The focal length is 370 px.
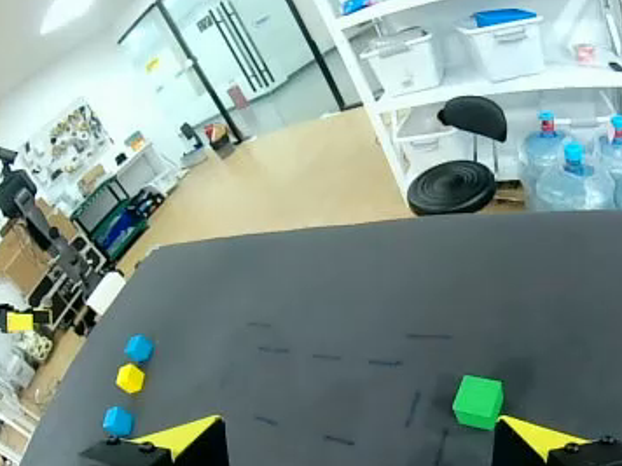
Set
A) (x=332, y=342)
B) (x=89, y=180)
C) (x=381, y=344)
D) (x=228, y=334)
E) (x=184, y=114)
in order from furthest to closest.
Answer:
(x=184, y=114) > (x=89, y=180) > (x=228, y=334) > (x=332, y=342) > (x=381, y=344)

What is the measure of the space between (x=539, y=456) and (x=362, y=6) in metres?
1.579

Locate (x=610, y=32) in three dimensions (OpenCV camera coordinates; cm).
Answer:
(123.7, -99.1, 105.5)

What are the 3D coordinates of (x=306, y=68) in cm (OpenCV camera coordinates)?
(-10.5, -179.8, 375.9)

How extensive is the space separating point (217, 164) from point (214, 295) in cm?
421.5

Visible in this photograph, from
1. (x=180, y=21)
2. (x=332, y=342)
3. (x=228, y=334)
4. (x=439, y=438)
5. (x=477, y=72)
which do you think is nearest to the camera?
(x=439, y=438)

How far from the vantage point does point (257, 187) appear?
313.7 cm

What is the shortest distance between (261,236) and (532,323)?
0.467 m

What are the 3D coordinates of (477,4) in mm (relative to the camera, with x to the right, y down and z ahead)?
(696, -1108, 1351)

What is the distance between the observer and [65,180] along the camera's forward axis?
3.953 meters

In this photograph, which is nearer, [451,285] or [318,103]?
[451,285]

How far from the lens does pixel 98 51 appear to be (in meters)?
4.121

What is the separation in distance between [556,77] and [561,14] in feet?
1.578

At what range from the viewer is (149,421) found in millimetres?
418

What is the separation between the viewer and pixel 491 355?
272mm

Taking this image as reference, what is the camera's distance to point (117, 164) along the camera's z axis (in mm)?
4517

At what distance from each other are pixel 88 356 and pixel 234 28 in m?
4.008

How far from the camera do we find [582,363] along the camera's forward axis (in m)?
0.220

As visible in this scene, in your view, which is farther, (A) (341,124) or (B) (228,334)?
(A) (341,124)

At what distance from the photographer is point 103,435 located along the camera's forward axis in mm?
444

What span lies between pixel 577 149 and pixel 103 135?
5.155 metres

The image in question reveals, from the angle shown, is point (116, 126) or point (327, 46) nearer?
point (327, 46)

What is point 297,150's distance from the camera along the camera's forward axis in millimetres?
3381
